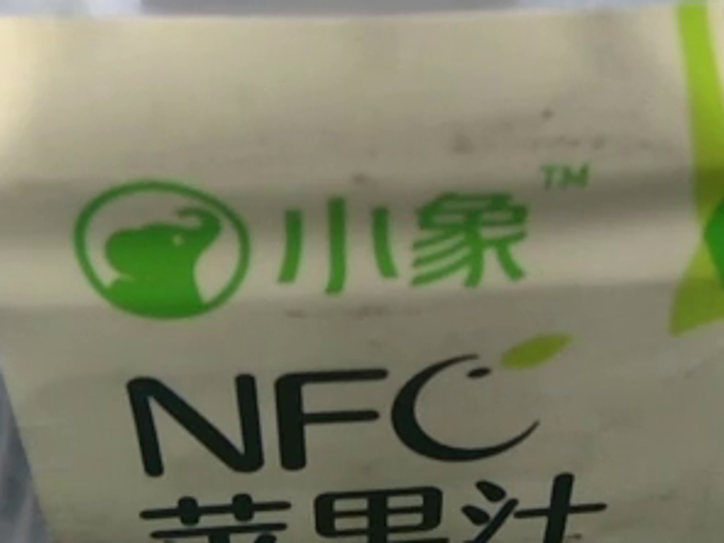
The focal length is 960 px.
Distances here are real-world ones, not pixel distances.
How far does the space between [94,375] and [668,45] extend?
0.036 m

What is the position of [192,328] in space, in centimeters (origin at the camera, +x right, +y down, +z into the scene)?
(-0.9, 0.3, 5.4)

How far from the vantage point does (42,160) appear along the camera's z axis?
4.7 centimetres

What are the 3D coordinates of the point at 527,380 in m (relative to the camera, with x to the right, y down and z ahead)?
(0.010, 0.006, 0.058)

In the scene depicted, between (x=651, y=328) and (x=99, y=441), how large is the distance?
34mm

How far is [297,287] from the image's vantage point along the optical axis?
2.06 inches

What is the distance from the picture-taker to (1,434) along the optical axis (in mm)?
62

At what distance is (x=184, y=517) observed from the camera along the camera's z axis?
64mm

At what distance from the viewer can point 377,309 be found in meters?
0.054

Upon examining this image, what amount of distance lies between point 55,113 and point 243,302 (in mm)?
14

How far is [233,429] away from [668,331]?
0.027m

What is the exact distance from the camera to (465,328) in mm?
55

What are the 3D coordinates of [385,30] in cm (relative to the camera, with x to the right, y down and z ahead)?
(0.1, -1.1, 4.4)

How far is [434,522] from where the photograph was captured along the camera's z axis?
66mm

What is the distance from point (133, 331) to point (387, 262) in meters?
0.015

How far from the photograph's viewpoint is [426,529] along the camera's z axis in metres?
0.066

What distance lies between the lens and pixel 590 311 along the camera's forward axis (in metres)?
0.055

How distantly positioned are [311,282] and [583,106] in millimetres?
17
